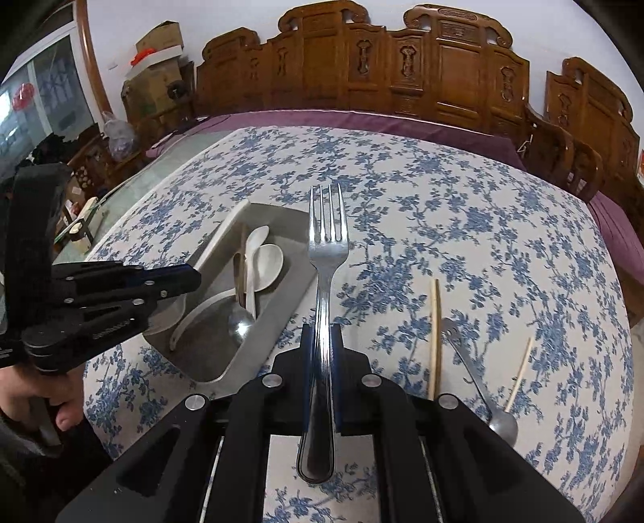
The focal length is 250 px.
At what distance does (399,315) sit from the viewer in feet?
0.80

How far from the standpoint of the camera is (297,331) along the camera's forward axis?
0.804ft

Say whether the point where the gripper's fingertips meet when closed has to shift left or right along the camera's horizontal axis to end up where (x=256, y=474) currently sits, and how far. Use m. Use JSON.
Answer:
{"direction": "left", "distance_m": 0.016}

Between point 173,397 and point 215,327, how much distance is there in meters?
0.10

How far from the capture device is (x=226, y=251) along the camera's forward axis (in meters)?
0.31

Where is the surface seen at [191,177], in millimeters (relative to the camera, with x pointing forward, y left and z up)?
(516, 315, 231)

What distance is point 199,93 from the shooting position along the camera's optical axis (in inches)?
53.53

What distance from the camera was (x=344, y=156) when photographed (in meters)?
0.47

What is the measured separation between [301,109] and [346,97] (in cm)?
26.2

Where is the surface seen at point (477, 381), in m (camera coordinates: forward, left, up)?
(0.185, -0.150, -0.105)

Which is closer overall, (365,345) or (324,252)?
(324,252)

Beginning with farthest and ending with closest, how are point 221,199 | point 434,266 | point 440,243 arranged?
point 221,199 → point 440,243 → point 434,266

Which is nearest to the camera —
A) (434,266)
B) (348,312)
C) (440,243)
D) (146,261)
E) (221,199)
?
(348,312)

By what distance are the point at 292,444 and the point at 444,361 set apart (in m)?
0.16

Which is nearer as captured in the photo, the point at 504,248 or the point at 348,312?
the point at 348,312

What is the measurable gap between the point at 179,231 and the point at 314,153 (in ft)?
1.05

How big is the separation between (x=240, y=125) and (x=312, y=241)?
127.3cm

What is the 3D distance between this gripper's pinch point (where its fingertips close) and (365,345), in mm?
113

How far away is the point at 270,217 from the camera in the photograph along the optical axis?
30.5 cm

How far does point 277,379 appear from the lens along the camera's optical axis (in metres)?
0.08

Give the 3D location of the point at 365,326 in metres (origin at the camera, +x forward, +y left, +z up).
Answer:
(0.241, -0.045, -0.055)

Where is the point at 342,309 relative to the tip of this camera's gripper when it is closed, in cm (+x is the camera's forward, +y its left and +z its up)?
(12.6, -2.2, -0.3)

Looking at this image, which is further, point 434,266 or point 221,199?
point 221,199

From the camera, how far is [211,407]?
67 mm

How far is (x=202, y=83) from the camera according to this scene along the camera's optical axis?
1299 mm

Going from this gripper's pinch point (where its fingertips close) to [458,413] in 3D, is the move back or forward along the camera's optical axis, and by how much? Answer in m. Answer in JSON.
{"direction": "back", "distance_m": 0.070}

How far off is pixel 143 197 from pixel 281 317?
547 mm
